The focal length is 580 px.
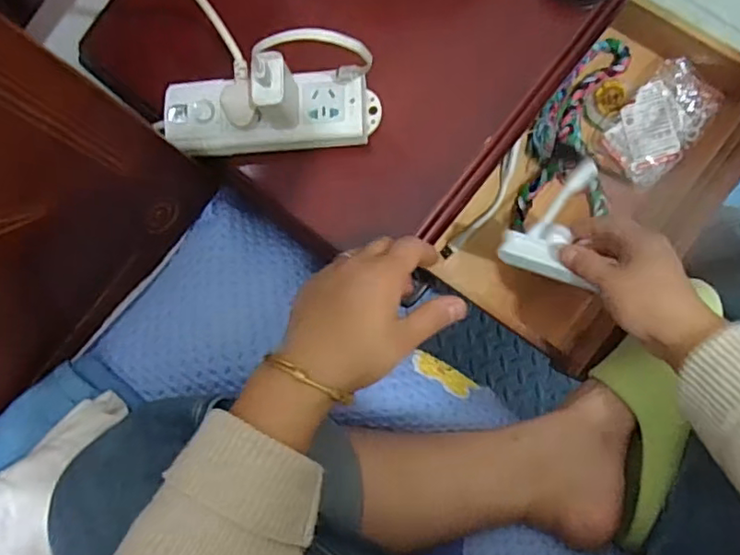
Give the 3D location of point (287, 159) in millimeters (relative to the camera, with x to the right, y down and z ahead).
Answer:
(-74, -105, 517)

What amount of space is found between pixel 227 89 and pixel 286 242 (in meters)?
0.141

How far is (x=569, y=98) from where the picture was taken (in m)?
0.642

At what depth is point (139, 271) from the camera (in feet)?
1.689

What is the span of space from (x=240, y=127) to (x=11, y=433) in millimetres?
308

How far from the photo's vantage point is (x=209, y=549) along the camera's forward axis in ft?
0.944

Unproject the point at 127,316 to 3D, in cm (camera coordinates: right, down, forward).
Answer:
(-21.3, 3.4, 50.2)

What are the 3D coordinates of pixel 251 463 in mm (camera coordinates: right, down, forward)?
(-63, 98, 304)

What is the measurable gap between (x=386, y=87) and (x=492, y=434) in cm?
32.1

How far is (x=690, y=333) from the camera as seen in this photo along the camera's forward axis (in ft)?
1.294

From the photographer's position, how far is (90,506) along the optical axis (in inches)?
14.26

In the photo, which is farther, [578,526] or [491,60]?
[491,60]

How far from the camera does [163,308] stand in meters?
0.492

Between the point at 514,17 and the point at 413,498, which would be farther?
the point at 514,17

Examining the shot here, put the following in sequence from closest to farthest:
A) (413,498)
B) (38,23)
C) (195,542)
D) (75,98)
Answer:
(195,542) → (75,98) → (413,498) → (38,23)

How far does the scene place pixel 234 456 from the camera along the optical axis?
0.304 metres

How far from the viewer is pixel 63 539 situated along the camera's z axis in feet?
1.218

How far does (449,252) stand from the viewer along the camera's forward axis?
656 millimetres

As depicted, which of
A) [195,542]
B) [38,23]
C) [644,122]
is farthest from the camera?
[644,122]

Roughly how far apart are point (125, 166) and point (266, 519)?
0.886ft

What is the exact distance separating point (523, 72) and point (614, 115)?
18.0 centimetres

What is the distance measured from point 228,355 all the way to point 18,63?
251 mm
